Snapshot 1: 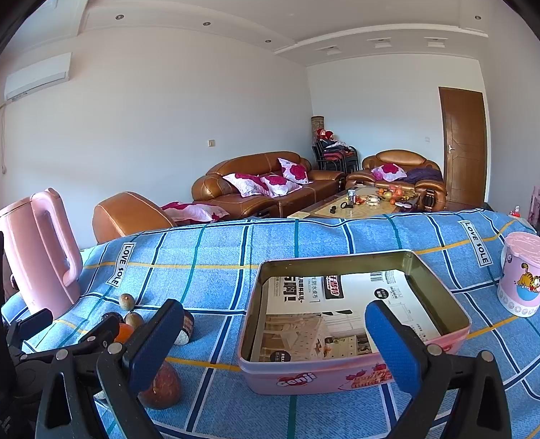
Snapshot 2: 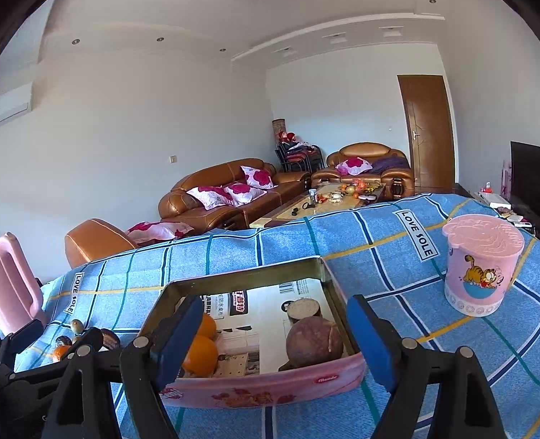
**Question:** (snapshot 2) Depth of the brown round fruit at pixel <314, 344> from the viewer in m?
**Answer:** Approx. 0.14 m.

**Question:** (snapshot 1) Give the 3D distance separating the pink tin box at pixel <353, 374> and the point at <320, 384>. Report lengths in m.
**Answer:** Approx. 0.03 m.

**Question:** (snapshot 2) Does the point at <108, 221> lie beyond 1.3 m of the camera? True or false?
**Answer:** True.

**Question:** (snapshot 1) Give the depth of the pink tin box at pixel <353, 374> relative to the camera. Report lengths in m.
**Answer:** Approx. 0.12 m.

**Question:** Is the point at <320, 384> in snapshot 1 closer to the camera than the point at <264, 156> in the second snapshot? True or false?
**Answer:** True.

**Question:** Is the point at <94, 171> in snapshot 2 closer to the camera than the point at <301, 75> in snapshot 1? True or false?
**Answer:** True.

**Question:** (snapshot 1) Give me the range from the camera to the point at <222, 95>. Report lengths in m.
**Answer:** Approx. 2.63 m.

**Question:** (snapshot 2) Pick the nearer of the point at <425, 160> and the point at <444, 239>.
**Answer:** The point at <444, 239>.

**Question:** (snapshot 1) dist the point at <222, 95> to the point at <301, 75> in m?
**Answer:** Approx. 2.16 m.

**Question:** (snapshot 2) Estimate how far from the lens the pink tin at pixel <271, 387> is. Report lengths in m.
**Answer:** Approx. 0.12 m.

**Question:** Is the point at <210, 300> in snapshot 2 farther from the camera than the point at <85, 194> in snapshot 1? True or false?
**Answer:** False.

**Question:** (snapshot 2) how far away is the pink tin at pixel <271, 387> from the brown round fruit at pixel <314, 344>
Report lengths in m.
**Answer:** Approx. 0.04 m.

